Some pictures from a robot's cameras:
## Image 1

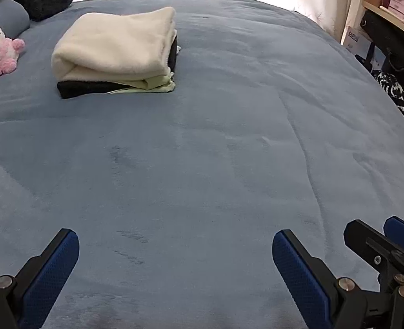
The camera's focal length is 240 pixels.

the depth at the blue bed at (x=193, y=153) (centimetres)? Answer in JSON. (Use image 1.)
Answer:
{"value_cm": 38.0}
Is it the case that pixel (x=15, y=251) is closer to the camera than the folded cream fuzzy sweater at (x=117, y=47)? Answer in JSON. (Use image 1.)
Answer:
{"value": true}
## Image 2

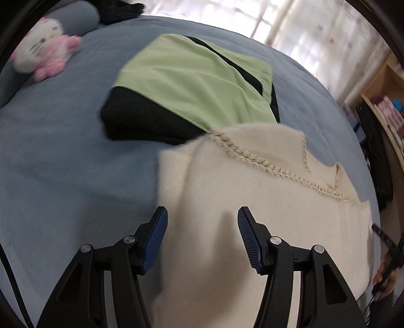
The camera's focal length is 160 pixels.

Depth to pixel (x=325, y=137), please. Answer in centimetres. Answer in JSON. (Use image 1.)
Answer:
{"value_cm": 44.6}
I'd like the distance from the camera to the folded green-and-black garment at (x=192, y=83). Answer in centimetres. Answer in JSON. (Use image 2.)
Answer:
{"value_cm": 20.0}
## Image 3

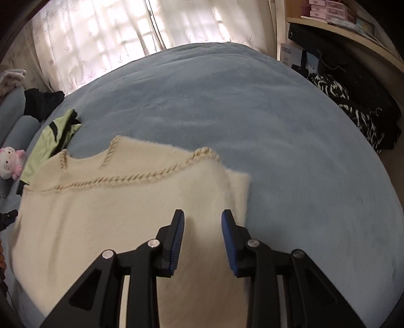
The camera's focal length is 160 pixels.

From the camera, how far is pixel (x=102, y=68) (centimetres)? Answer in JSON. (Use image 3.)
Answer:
{"value_cm": 77.9}
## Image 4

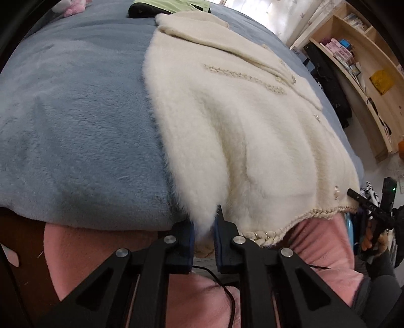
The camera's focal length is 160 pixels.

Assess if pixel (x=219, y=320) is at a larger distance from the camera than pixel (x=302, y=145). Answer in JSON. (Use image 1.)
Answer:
{"value": false}
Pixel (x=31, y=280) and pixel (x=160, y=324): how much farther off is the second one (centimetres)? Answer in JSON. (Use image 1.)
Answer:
{"value_cm": 15.5}
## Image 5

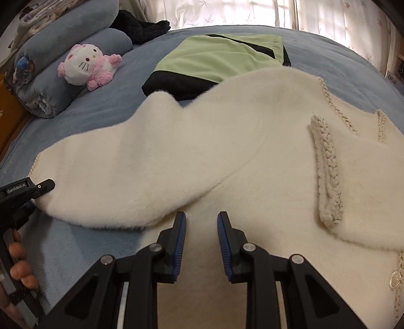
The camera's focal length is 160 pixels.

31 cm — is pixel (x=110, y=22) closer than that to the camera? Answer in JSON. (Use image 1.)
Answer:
{"value": false}
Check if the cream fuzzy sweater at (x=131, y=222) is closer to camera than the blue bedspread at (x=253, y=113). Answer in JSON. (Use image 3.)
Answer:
{"value": true}
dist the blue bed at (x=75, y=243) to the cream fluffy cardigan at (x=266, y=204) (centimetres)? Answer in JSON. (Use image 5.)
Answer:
{"value_cm": 20.6}
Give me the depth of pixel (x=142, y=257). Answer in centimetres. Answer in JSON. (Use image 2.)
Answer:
{"value_cm": 6.6}
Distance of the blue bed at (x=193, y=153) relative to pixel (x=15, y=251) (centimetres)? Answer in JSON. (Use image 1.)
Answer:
{"value_cm": 30.1}
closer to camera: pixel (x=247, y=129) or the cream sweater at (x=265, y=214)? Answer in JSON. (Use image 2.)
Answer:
{"value": "cream sweater at (x=265, y=214)"}
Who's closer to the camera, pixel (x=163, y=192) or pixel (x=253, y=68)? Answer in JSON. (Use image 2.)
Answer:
{"value": "pixel (x=163, y=192)"}
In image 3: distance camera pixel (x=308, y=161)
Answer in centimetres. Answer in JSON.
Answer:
{"value_cm": 18.5}
